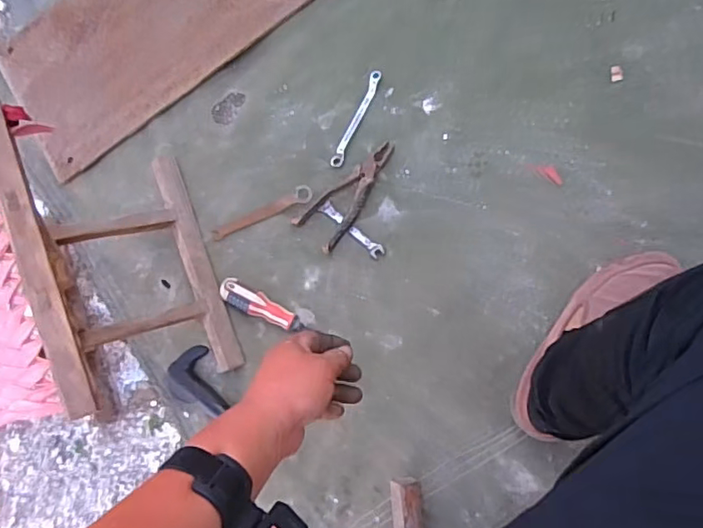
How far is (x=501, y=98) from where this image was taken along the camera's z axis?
0.736 m

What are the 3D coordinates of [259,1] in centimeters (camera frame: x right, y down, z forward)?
(-13.1, -37.3, 80.6)

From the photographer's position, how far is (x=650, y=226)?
2.265ft

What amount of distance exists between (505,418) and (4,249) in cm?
58.0

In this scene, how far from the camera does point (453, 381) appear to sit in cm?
72.5

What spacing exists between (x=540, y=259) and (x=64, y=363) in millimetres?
542

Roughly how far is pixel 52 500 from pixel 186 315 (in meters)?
0.398

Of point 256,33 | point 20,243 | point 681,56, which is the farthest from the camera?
point 256,33

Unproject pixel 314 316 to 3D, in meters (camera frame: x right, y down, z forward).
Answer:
(-0.051, 0.072, 0.777)

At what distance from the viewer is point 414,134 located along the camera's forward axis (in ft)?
2.483

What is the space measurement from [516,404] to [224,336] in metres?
0.391

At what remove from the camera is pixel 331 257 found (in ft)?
2.524

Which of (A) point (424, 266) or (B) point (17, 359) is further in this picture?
(A) point (424, 266)

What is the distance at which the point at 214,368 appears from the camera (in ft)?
2.650

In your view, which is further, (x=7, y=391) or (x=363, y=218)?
(x=363, y=218)

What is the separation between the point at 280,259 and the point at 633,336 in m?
0.509

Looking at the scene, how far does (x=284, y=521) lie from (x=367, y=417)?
1.126 feet

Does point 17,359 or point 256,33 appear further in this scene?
point 256,33

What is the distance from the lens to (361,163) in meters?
0.760

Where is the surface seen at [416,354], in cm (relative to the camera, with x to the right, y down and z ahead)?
(8.3, 11.6, 73.5)

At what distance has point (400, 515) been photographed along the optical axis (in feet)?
2.339

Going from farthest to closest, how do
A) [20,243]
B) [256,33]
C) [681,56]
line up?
[256,33], [681,56], [20,243]

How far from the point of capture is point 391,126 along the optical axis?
763 mm
